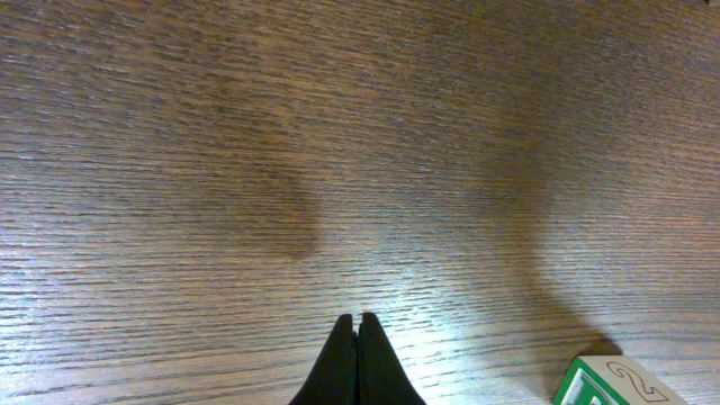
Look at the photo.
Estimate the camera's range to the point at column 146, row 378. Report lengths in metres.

0.111 metres

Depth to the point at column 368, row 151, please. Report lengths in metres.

0.104 metres

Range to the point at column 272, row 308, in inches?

4.5 inches

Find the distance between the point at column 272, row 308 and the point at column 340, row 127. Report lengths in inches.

2.3 inches

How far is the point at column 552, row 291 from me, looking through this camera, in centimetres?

14.2 centimetres

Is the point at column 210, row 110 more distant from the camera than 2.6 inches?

yes

